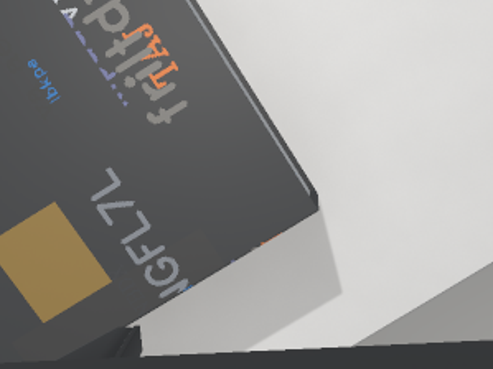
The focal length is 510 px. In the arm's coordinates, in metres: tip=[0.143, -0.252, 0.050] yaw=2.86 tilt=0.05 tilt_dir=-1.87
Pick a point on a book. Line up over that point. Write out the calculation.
Book: at (60, 107)
Where the gripper would land: (315, 238)
Gap right in the image ≈ -0.081 m
Gap up in the image ≈ 0.057 m
Image right, in the arm's axes = (cos(yaw), sin(yaw)) = (cos(2.86), sin(2.86)) = (-0.961, 0.278)
Image up, in the arm's axes = (-sin(yaw), cos(yaw)) = (-0.278, -0.961)
Move = gap right · image right + gap up · image up = -0.081 · (-0.961, 0.278) + 0.057 · (-0.278, -0.961) = (0.062, -0.077) m
Goal = tip + move = (0.143, -0.252) + (0.062, -0.077) = (0.205, -0.329) m
Distance to move = √(0.062² + (-0.077)²) = 0.099 m
Already lined up (within 0.02 m)? 0.099 ≥ 0.02, so no
